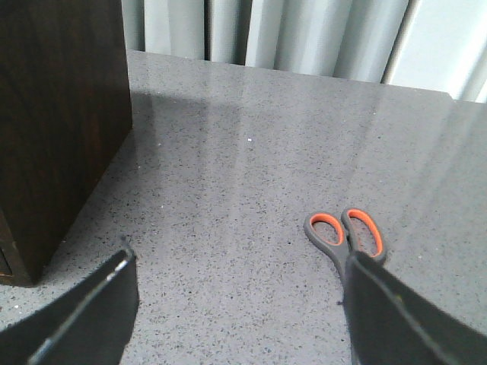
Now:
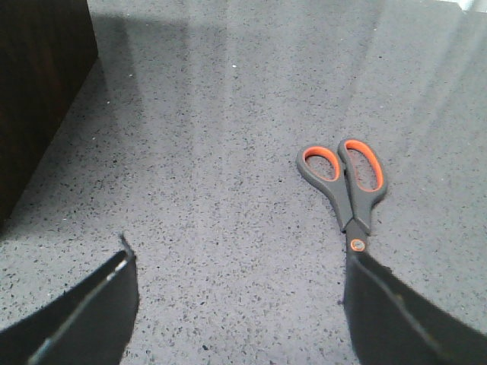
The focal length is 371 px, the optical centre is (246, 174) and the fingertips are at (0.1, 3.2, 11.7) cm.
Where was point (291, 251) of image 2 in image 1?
[298, 308]
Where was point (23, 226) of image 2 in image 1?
[60, 273]
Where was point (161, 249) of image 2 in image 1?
[181, 299]
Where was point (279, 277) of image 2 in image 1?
[288, 331]
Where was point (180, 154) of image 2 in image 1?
[200, 215]
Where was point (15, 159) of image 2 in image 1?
[60, 212]
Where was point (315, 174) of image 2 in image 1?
[321, 238]
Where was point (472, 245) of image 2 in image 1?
[465, 311]
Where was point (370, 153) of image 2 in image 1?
[371, 222]
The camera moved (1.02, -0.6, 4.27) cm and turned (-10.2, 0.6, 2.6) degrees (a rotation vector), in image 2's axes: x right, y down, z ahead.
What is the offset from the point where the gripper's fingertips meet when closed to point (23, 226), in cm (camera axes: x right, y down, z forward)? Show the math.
In image 1: (60, 273)
Lens distortion: small
Without the rotation = (60, 273) rotated by (10.2, -0.6, -2.6) degrees = (64, 213)
Shift in x = 64 - 23 = 41 px
Pixels from centre = 64 - 246 = -182 px
Depth = (focal length * move right - pixels from centre * move ahead) / shift = (371 * 1.02 - (-182) * 4.27) / 41 = (378.42 - (-777.14)) / 41 = 1155.56 / 41 = 28.2 cm
Right of the camera ~ -16.7 cm
Down from the camera ~ 3.9 cm
Offset = (right, down, depth) - fingertips = (-16.7, 3.9, 28.2) - (0.1, 3.2, 11.7) = (-16.8, 0.7, 16.5) cm
Between the fingers? no
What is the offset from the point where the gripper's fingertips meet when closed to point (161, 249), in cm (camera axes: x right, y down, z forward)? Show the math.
In image 1: (181, 299)
Lens distortion: small
Without the rotation = (181, 299) rotated by (10.2, -0.6, -2.6) degrees = (184, 232)
Shift in x = 184 - 161 = 23 px
Pixels from centre = 184 - 246 = -62 px
Depth = (focal length * move right - pixels from centre * move ahead) / shift = (371 * 1.02 - (-62) * 4.27) / 23 = (378.42 - (-264.74)) / 23 = 643.16 / 23 = 28.0 cm
Right of the camera = (x - centre x) * depth / focal length = (161 - 246) * 28.0 / 371 = -6.4 cm
Down from the camera = (y - centre y) * depth / focal length = (249 - 174) * 28.0 / 371 = 5.7 cm
Offset = (right, down, depth) - fingertips = (-6.4, 5.7, 28.0) - (0.1, 3.2, 11.7) = (-6.5, 2.5, 16.3) cm
Between the fingers? no
